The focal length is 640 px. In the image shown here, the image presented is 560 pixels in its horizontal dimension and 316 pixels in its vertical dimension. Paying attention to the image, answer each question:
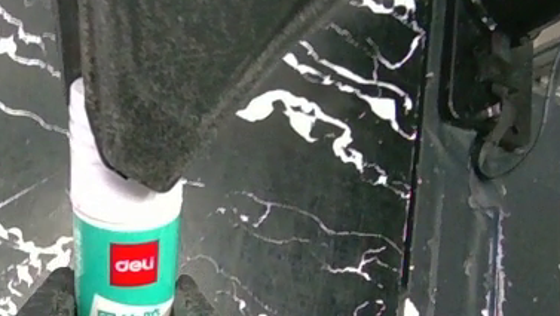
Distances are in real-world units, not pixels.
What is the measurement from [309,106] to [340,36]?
5.5cm

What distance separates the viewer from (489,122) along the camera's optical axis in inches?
17.60

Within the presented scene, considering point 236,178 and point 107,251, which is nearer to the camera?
point 107,251

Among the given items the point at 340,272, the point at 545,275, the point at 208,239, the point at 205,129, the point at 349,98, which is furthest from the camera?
the point at 545,275

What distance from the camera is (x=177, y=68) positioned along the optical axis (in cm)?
9.1

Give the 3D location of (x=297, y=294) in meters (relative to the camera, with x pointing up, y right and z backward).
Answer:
(-0.071, 0.008, -0.341)

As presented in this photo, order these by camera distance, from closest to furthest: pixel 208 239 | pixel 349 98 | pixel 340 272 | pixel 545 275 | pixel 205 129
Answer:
1. pixel 205 129
2. pixel 208 239
3. pixel 340 272
4. pixel 349 98
5. pixel 545 275

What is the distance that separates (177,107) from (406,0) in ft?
1.25

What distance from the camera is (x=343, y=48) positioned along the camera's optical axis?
0.41 m

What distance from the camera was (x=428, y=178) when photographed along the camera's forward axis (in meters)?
0.42

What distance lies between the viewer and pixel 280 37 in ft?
0.31

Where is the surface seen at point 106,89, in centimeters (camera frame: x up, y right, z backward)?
(1.0, -2.4, -8.7)

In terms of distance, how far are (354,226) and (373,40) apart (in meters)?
0.12

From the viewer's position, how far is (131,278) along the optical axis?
0.359ft

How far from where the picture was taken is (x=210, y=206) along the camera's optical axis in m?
0.33

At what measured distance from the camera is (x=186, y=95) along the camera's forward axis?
0.09 meters

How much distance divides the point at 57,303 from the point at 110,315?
0.034ft

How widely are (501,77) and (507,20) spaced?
0.04m

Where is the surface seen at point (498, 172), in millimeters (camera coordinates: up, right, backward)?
(-11, 134, -447)

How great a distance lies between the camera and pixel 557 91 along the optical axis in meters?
0.51

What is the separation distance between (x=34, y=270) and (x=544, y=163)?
35.1 centimetres

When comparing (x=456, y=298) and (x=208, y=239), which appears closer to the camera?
(x=208, y=239)

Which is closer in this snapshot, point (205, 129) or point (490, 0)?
point (205, 129)
